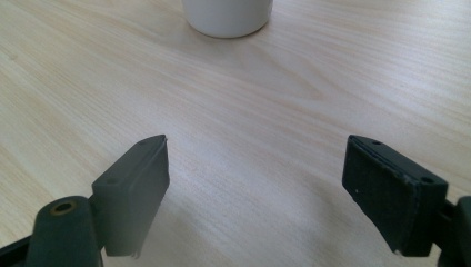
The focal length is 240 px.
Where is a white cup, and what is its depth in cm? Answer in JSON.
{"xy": [224, 19], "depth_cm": 16.8}
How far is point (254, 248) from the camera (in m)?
0.107
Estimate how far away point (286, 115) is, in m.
0.145
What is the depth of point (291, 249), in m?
0.106
